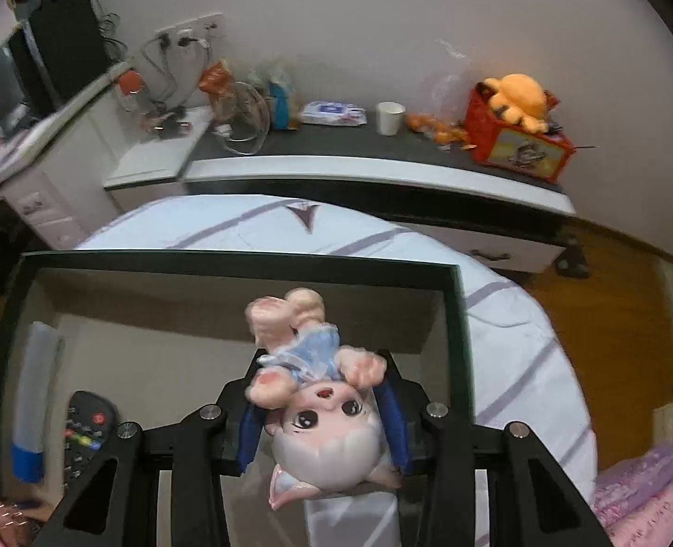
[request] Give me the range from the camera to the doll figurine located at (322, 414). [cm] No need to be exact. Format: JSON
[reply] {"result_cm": 8}
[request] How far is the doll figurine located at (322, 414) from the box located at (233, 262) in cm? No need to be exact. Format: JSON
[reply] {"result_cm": 7}
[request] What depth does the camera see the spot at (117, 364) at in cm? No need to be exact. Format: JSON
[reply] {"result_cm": 13}
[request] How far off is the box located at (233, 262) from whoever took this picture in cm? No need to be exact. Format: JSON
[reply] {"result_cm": 12}
